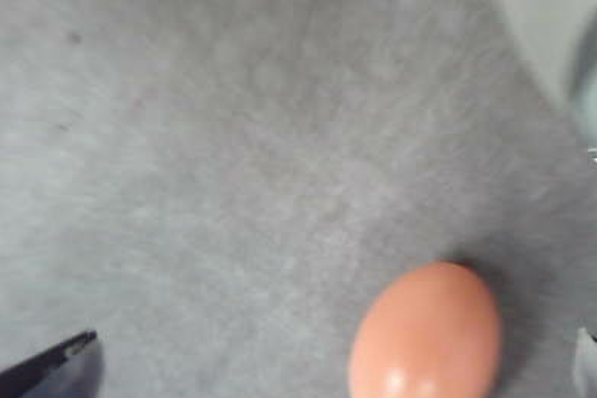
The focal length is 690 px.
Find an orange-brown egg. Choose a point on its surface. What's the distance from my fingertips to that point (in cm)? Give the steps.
Where the fingertips would meet: pixel (353, 351), depth ~ 13.4 cm
Orange-brown egg: pixel (427, 357), depth ~ 20.4 cm
Ahead = object depth - fingertip depth = 20.4 - 13.4 = 7.0 cm
Right of the fingertips ~ 2.2 cm
Down from the fingertips ~ 1.5 cm
Total distance = sqrt(ahead**2 + right**2 + down**2) = sqrt(7.0**2 + 2.2**2 + 1.5**2) = 7.5 cm
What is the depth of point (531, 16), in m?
0.180
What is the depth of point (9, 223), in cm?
28.4
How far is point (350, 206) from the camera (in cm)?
25.4
